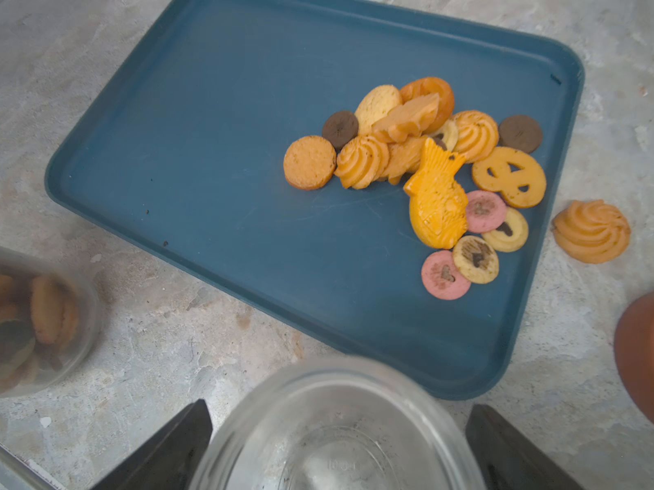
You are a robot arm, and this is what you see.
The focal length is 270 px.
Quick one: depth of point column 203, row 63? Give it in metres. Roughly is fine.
Roughly 0.28 m from the viewpoint.

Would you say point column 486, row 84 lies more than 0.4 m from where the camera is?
No

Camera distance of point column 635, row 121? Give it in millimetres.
I'd say 199 mm.

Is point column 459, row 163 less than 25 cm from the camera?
Yes

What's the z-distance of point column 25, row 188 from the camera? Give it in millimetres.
It's 264 mm away.

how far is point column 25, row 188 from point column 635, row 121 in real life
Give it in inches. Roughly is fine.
I'd say 20 in.

